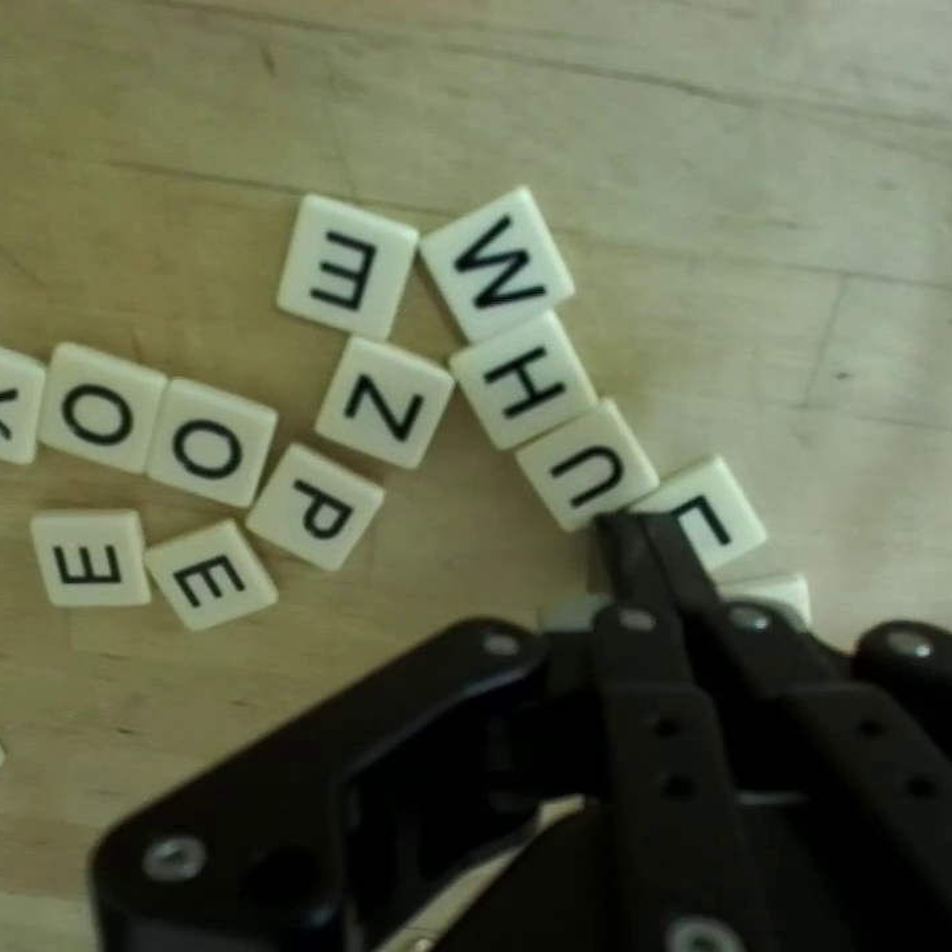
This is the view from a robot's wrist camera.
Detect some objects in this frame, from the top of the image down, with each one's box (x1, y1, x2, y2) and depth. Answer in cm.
white letter tile: [419, 186, 575, 342]; 14.9 cm
white letter tile: [276, 194, 419, 340]; 15.1 cm
white letter tile: [448, 311, 598, 450]; 15.8 cm
white letter tile: [315, 337, 455, 468]; 16.0 cm
white letter tile: [38, 342, 167, 473]; 16.2 cm
white letter tile: [145, 378, 278, 508]; 16.4 cm
white letter tile: [516, 399, 658, 532]; 16.4 cm
white letter tile: [246, 444, 385, 571]; 16.9 cm
white letter tile: [30, 510, 151, 607]; 17.4 cm
white letter tile: [144, 518, 278, 631]; 17.6 cm

